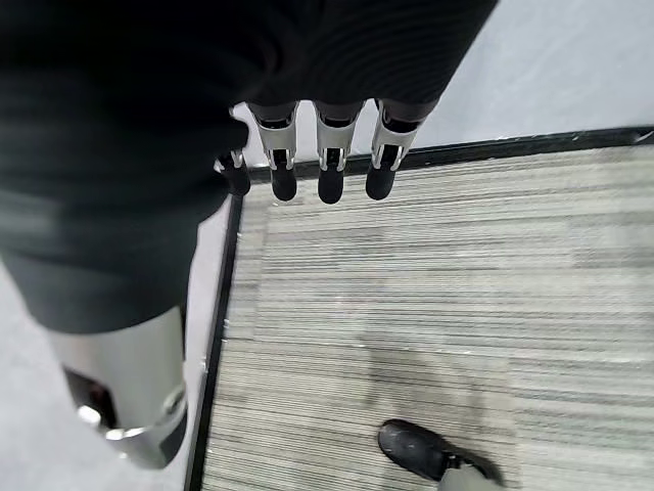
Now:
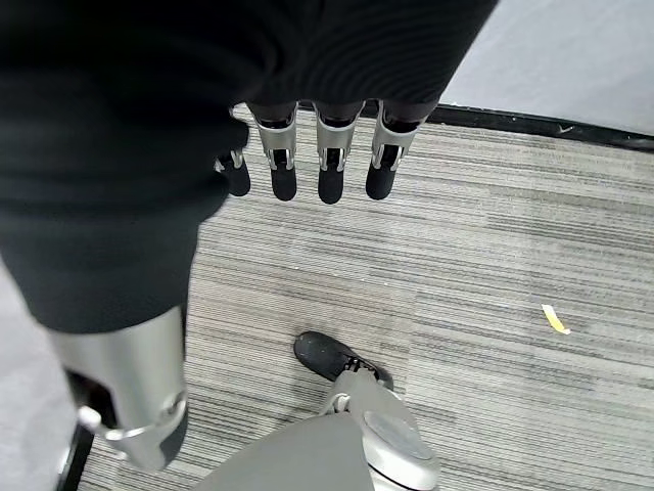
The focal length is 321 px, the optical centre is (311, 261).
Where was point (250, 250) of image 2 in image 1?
[311, 331]
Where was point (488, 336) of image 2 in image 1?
[613, 403]
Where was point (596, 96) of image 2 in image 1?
out of view
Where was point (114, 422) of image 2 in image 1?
on the gripper
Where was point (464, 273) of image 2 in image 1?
[562, 327]
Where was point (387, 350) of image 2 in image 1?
[488, 435]
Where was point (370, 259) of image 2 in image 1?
[442, 325]
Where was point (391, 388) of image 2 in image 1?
[502, 482]
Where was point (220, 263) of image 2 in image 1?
[283, 350]
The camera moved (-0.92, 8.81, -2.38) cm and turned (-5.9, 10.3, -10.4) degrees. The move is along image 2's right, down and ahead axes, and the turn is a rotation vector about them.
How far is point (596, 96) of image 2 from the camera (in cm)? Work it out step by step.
Same point in image 1: out of view, so can't triangulate
Estimated depth: about 59.4 cm
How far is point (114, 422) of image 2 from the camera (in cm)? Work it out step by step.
Same point in image 1: it moves with the camera, so can't triangulate
Estimated depth: about 6.6 cm
